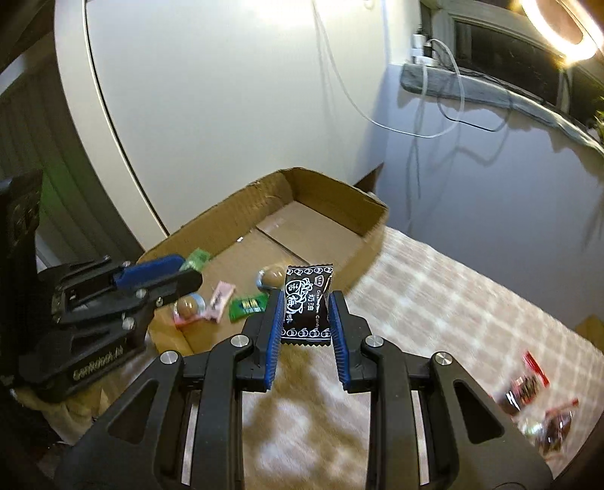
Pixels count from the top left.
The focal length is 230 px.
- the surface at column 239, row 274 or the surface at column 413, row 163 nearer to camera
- The surface at column 239, row 274.
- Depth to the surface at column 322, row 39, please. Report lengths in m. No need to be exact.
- It's about 0.30 m away.
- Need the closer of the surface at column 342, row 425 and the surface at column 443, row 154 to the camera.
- the surface at column 342, row 425
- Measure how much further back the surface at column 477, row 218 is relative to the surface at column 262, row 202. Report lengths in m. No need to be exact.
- 0.22 m more distance.
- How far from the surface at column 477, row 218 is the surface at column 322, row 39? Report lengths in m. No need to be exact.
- It comes to 0.61 m.
